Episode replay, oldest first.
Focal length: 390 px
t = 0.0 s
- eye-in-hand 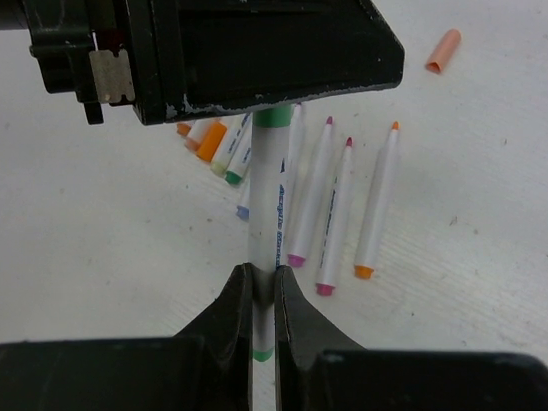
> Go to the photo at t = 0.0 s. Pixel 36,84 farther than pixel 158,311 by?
7.1 centimetres.
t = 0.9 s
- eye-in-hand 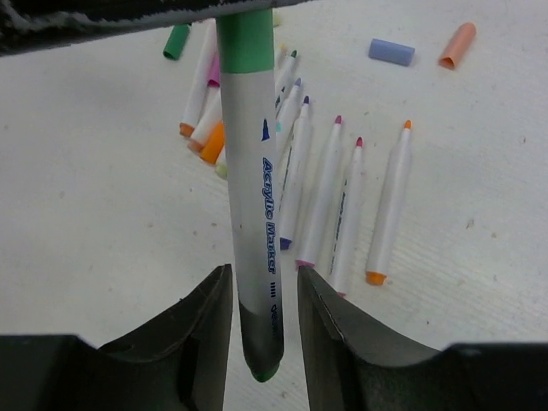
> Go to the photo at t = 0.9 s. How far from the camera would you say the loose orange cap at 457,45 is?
27.0 centimetres.
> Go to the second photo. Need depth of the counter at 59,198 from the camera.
31.4 centimetres.
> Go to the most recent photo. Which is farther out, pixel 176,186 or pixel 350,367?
Pixel 176,186.
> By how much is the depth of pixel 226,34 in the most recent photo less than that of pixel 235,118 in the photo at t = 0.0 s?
21.9 centimetres.
